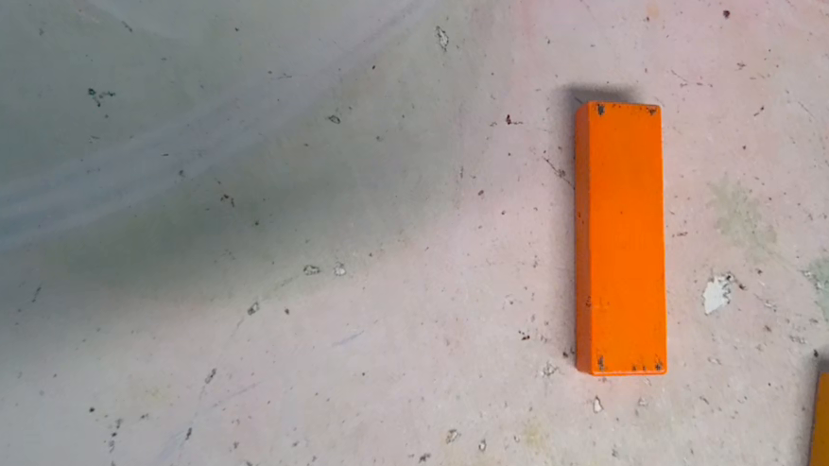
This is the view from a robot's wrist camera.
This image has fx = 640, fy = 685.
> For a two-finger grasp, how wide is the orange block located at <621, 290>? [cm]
3.1
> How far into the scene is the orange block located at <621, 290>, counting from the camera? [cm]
21.7
